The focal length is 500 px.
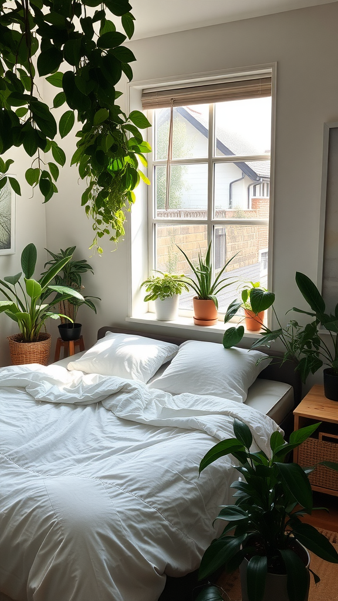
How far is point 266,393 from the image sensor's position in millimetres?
3031

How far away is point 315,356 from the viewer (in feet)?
9.80

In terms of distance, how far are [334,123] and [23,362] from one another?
8.56 feet

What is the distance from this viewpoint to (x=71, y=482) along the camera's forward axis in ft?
6.20

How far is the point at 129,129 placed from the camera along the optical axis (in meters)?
0.79

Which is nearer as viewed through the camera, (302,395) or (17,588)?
(17,588)

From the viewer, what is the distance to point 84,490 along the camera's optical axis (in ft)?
6.00

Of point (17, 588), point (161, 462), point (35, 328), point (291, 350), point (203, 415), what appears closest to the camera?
point (17, 588)

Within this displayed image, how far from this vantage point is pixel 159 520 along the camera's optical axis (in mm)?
1787

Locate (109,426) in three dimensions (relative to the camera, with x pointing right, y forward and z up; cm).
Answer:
(-30, 251, -64)

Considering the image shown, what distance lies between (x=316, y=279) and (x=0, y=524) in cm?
225

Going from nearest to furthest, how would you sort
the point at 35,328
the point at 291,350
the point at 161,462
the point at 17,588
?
the point at 17,588
the point at 161,462
the point at 291,350
the point at 35,328

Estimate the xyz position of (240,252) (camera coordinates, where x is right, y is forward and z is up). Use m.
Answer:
(0.53, 3.64, 0.35)

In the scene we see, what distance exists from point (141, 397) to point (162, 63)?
2.36m

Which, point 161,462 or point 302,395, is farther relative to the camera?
point 302,395

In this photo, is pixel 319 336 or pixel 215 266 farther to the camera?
pixel 215 266

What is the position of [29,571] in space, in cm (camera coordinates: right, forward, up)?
(-47, 166, -91)

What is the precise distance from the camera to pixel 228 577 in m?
2.26

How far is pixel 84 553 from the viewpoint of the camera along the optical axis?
1.58 metres

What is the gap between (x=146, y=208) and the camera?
3955mm

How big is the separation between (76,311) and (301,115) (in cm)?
227

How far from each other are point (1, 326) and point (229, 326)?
5.84ft

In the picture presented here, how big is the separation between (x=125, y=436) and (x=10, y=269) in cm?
211
